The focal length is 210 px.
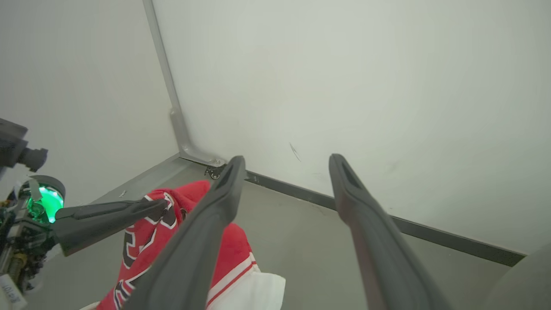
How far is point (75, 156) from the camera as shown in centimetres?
56.0

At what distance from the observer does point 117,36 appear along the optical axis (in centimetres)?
58.8

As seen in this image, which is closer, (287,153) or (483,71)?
(483,71)

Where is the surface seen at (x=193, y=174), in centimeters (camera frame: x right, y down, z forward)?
(-34.4, 0.7, 87.8)

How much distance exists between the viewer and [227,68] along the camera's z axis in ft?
2.04

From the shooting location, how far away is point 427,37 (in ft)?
1.22

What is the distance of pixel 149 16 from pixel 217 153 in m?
0.48

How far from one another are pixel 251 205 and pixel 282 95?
362 millimetres

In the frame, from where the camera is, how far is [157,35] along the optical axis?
68.7cm

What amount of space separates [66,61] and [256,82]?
18.60 inches

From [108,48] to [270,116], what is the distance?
19.19 inches

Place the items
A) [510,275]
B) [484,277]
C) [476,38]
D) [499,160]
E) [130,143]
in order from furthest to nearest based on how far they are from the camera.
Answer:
[130,143], [484,277], [499,160], [476,38], [510,275]

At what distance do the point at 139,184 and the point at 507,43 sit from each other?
0.99 m

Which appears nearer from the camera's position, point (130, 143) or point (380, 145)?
point (380, 145)

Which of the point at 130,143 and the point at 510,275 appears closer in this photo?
the point at 510,275

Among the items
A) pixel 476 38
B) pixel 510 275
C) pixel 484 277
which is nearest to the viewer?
pixel 510 275

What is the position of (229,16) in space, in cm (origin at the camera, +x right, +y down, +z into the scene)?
(-12.3, -40.1, 54.2)

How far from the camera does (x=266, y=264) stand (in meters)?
0.54

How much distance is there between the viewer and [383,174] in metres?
0.55

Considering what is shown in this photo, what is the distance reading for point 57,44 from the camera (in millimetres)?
478

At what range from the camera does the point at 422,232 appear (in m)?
0.58

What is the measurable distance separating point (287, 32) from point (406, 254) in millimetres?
552

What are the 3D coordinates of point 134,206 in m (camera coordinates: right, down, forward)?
(-0.134, 0.032, 0.200)
